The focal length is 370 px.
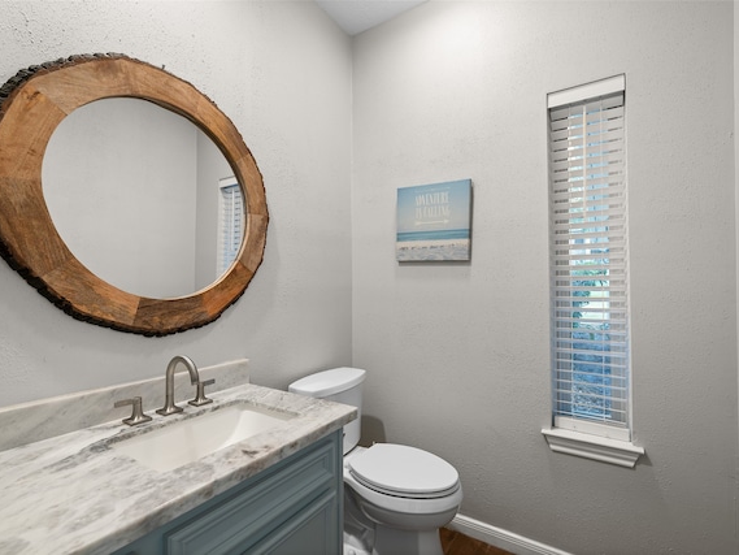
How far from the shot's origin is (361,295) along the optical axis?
7.11 ft

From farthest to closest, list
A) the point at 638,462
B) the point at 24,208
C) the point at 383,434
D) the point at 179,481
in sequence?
the point at 383,434, the point at 638,462, the point at 24,208, the point at 179,481

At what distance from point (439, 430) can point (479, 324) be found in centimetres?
61

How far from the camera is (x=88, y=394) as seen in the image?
107 cm

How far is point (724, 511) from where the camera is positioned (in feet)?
4.35

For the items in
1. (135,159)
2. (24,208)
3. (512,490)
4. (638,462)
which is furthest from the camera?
(512,490)

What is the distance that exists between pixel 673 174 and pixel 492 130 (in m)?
0.75

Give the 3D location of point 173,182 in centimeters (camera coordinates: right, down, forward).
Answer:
(-71, -34, 133)

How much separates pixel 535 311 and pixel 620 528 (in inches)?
36.3

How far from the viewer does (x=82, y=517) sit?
0.66 m

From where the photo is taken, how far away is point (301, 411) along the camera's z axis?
48.1 inches

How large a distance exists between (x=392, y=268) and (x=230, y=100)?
3.66 feet

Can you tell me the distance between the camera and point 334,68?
208 cm

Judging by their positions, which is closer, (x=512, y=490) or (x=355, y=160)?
(x=512, y=490)

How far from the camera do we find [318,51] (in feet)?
6.47

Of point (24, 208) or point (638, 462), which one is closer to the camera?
point (24, 208)

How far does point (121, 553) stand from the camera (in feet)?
2.19

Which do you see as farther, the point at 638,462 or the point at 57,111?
the point at 638,462

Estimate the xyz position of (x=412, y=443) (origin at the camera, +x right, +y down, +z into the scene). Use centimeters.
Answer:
(23, 90, 199)

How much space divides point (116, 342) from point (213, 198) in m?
0.63

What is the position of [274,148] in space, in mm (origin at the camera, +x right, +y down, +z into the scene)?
(-445, -603, 1720)

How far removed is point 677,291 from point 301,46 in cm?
201

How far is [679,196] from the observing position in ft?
4.58
